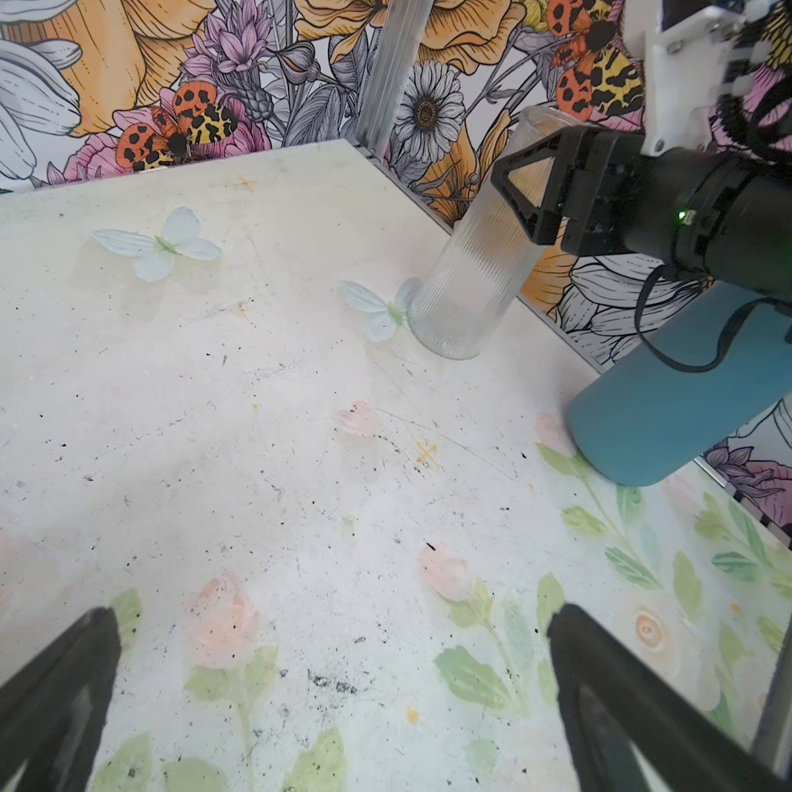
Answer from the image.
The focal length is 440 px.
Should a rope on the flower @ (226, 617) be pulled leftwards to centre it in the frame? no
Pushing the pink bloom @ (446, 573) over toward the flower @ (226, 617): left or right, camera view? left
If the gripper and the pink bloom were listed in the camera's left-to-right order, would the pink bloom come last? yes
If x were measured leftward from the right edge, which of the blue cylindrical container @ (649, 416) and the image centre would have the higher x, the object or the centre? the centre
